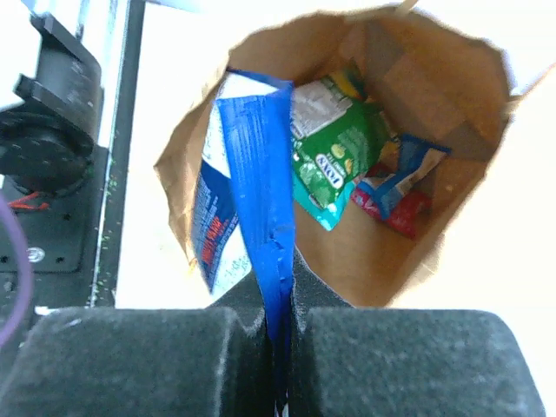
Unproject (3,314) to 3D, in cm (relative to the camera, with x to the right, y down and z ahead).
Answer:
(-22.6, 8.2, 27.2)

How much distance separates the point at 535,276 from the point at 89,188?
2.018 feet

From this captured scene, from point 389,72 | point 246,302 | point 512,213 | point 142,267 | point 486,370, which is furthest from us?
point 512,213

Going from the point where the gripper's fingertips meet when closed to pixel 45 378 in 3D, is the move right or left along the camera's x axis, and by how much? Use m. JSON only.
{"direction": "left", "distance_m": 0.020}

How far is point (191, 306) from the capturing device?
330 mm

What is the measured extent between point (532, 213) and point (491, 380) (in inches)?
26.29

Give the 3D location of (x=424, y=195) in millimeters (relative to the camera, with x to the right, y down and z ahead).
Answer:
(183, -22, 443)

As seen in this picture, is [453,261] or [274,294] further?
[453,261]

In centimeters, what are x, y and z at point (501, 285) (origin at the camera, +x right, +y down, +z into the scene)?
(31.2, 10.3, 48.3)

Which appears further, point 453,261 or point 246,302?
point 453,261

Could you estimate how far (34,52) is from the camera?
0.647 ft

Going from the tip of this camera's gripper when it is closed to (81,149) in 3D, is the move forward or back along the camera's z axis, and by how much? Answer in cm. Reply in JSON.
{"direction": "forward", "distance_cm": 9.6}

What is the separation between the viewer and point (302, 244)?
0.380 m

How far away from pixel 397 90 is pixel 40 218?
1.352ft

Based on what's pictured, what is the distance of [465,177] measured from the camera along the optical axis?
0.425 metres

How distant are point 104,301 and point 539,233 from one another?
636 mm

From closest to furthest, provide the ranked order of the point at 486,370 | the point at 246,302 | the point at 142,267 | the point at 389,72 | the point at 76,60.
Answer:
1. the point at 486,370
2. the point at 246,302
3. the point at 76,60
4. the point at 142,267
5. the point at 389,72

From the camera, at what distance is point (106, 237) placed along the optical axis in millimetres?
329

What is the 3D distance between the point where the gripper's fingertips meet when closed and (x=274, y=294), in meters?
0.063

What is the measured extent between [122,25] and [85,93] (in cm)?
23.9

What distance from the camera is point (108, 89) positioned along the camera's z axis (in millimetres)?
376

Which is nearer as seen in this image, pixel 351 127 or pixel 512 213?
pixel 351 127

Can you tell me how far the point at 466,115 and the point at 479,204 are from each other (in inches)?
7.59

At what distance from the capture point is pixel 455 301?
0.444 meters

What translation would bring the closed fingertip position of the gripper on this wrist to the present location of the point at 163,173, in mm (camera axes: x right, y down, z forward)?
(-94, -47, 120)

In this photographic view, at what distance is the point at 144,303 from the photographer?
317 millimetres

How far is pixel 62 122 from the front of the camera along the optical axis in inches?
8.44
